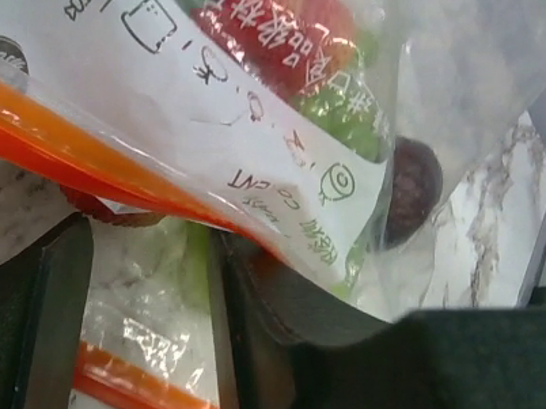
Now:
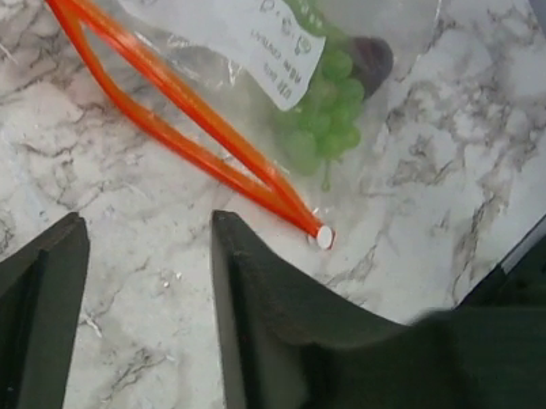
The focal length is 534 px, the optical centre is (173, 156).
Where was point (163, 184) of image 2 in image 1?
hidden
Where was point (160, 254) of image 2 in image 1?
out of view
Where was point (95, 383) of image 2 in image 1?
out of view
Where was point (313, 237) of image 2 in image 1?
hidden
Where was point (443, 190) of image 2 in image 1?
[437, 255]
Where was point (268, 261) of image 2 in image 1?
on the gripper
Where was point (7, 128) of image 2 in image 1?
out of view
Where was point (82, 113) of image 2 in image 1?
out of view
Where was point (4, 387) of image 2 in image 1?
on the gripper
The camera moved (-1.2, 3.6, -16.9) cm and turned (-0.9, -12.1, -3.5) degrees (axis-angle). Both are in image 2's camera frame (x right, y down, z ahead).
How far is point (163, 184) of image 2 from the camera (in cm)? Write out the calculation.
Match in image 1: hidden, so can't triangulate
Estimated depth ≈ 31.7 cm
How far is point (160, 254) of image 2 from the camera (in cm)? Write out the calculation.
Match in image 1: out of view, so can't triangulate
Estimated depth ≈ 30.8 cm
